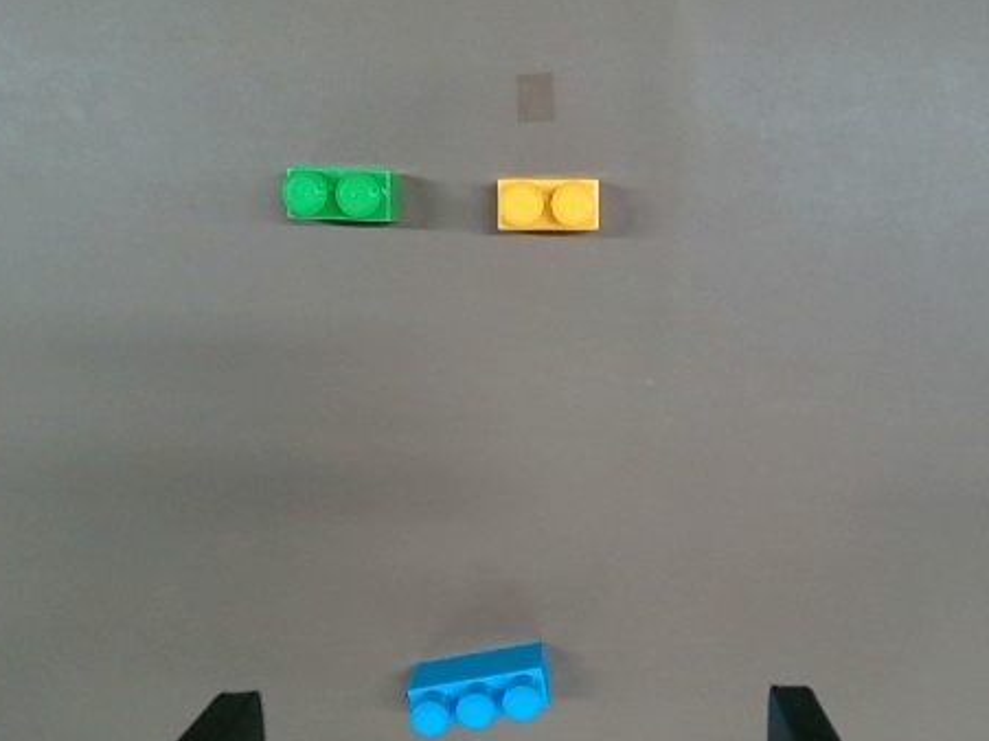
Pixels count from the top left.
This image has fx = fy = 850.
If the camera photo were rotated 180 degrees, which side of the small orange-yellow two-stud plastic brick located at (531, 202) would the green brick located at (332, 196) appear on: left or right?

Right.

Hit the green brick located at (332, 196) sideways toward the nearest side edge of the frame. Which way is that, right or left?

Left.

